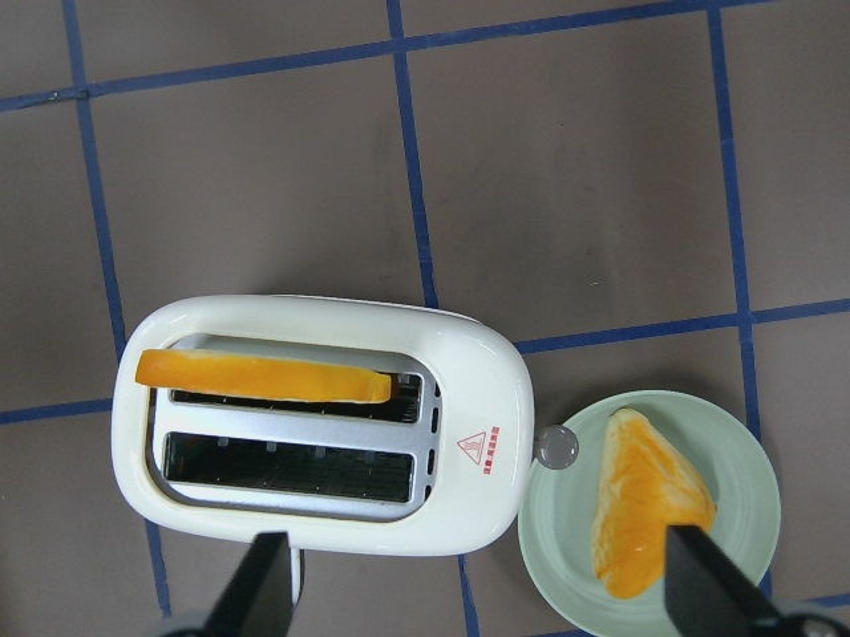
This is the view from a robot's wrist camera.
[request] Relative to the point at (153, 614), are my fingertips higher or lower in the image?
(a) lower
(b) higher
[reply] b
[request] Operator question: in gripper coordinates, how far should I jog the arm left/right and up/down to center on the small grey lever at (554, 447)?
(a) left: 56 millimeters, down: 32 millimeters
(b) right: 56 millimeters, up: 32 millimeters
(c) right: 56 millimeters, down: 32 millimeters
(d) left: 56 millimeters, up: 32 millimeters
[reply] c
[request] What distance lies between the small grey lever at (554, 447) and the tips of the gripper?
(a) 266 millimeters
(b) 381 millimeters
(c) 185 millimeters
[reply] c
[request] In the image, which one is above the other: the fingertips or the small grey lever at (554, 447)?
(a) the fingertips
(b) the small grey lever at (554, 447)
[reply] b
